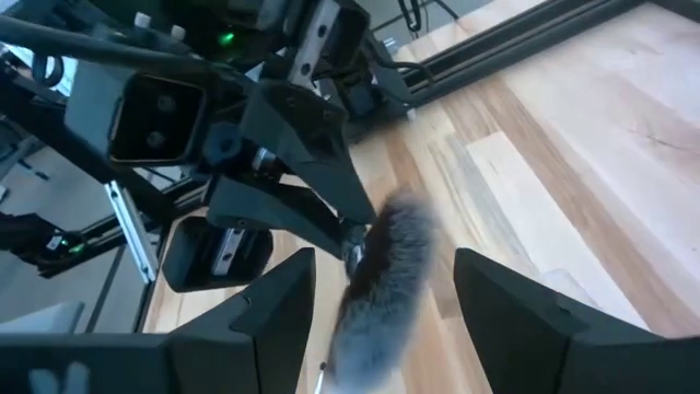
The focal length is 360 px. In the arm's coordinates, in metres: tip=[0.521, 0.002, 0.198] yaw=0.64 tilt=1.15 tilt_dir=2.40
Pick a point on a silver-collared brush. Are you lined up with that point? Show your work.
Silver-collared brush: pixel (380, 302)
Where the gripper would land if lowered straight down: (386, 260)
Gap right in the image ~ -0.004 m
Gap up in the image ~ -0.013 m
Image right, in the arm's axes = (cos(yaw), sin(yaw)) = (cos(0.64), sin(0.64)) = (0.802, 0.597)
Image up, in the arm's axes = (-sin(yaw), cos(yaw)) = (-0.597, 0.802)
Move = gap right * image right + gap up * image up = -0.004 * (0.802, 0.597) + (-0.013) * (-0.597, 0.802) = (0.005, -0.013) m
Goal = tip + move = (0.521, 0.002) + (0.005, -0.013) = (0.526, -0.011) m
Length of the move = sqrt(0.005**2 + (-0.013)**2) = 0.014 m
Lined up (within 0.02 m)? 0.014 < 0.02, so yes
